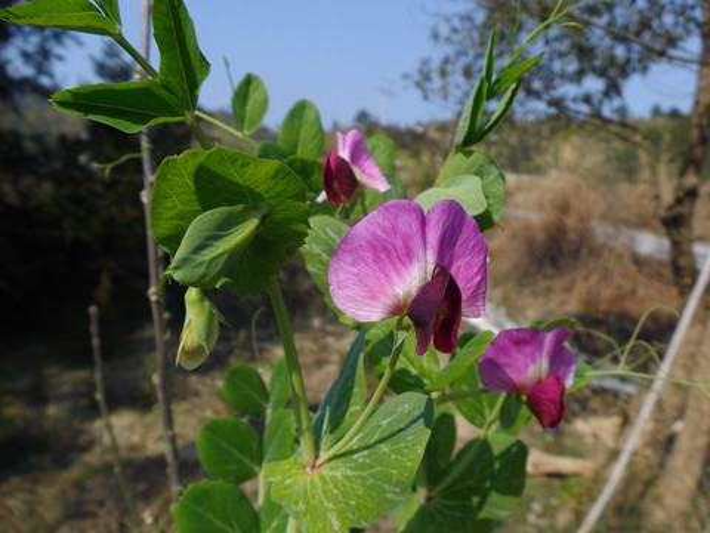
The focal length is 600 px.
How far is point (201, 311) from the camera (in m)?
0.130
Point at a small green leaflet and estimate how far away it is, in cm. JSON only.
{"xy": [120, 104], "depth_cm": 12.4}
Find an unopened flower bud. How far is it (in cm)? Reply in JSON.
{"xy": [197, 329], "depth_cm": 13.1}
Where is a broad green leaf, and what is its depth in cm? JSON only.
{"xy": [256, 188], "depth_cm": 11.6}
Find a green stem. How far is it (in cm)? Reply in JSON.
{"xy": [293, 373], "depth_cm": 14.1}
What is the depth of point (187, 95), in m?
0.122
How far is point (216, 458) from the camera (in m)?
0.199
